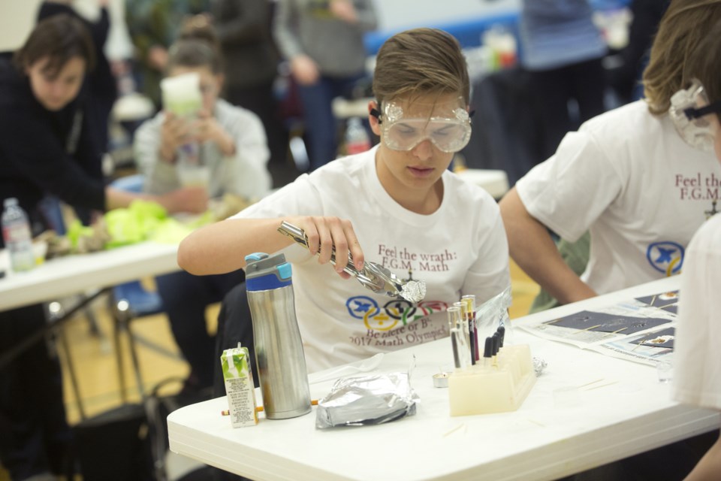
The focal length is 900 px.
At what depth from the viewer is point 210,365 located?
3895mm

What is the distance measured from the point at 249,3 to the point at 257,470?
18.8ft

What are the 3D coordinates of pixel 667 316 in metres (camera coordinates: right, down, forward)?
(0.65, 0.16, 1.91)

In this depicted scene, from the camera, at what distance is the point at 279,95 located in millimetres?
8695

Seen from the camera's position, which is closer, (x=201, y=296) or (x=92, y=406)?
(x=201, y=296)

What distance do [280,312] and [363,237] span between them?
570 millimetres

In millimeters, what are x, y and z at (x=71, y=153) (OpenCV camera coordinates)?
(-1311, -394, 4098)

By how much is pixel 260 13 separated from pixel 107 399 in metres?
3.33

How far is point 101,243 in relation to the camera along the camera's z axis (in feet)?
11.3

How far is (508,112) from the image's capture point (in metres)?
5.14

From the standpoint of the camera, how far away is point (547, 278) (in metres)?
2.43

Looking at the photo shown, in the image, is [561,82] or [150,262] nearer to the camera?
[150,262]

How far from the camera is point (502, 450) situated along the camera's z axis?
132cm

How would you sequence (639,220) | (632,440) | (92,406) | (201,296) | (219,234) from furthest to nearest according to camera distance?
1. (92,406)
2. (201,296)
3. (639,220)
4. (219,234)
5. (632,440)

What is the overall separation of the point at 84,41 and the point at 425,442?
2873 mm

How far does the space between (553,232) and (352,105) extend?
14.4ft

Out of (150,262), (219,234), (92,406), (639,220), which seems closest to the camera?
(219,234)

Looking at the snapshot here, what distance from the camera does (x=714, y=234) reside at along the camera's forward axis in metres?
1.33

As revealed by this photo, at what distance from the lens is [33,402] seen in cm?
365

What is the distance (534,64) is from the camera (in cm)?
514

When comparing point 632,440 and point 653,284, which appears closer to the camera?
point 632,440

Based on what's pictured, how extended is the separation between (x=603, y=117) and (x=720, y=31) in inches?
39.5

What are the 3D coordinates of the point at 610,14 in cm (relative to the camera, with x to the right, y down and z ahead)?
(250, -226, 902)
